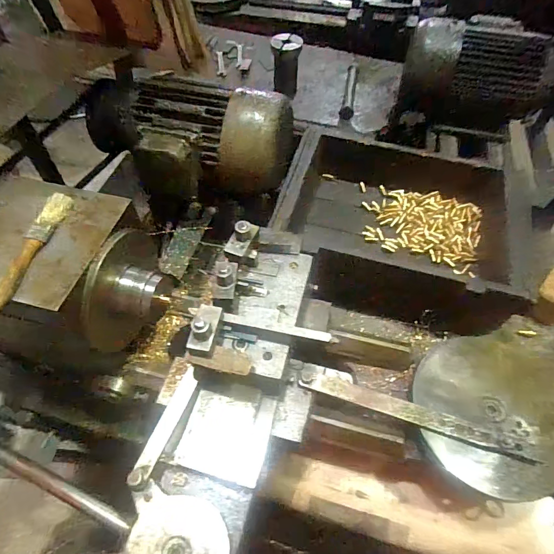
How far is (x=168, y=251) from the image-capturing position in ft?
2.190

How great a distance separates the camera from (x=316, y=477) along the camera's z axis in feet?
1.771

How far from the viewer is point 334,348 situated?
1.821 ft

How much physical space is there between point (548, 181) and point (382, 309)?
61.0 cm

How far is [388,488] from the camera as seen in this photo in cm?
52.5

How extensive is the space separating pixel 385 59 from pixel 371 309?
680 mm

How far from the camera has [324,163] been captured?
0.848m

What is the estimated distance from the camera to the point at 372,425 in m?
0.494

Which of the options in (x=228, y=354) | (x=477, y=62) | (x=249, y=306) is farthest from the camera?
(x=477, y=62)

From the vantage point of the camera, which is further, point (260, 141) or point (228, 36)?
point (228, 36)

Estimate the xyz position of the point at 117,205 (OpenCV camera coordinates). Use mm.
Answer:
(-181, -81, 441)

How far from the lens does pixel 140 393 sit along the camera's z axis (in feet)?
1.719

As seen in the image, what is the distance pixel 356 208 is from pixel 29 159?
0.607 meters

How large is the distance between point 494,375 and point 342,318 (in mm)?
269

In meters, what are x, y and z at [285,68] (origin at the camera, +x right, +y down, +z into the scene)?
(0.019, -0.456, 0.848)

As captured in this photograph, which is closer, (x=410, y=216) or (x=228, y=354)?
(x=228, y=354)

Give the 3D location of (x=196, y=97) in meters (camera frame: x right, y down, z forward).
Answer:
(-0.136, -0.302, 0.654)

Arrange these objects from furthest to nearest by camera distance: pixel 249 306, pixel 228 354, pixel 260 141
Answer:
1. pixel 260 141
2. pixel 249 306
3. pixel 228 354

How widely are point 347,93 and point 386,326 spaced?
53.4 cm

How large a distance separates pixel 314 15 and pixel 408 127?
55.3 cm

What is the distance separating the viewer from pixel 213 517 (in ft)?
1.269

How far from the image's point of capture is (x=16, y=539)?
1.188m

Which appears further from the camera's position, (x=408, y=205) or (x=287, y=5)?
(x=287, y=5)
